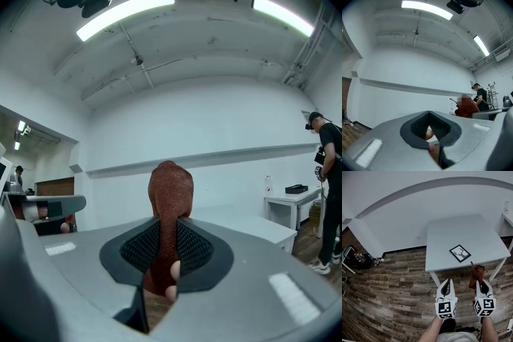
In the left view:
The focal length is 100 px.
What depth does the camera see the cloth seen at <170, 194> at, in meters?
~0.107 m
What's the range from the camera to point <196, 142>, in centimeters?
~128.5 cm
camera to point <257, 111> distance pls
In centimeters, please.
~114.7 cm
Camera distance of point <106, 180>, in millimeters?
~1646 mm
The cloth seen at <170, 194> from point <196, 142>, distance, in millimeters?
~1294 mm
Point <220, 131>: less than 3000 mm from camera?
yes
